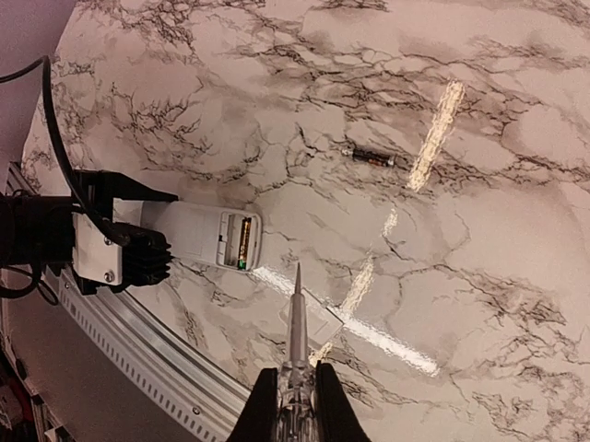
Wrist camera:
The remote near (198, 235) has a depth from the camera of 28.4 centimetres.
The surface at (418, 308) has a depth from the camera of 23.3 centimetres.
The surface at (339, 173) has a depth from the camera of 25.2 centimetres.
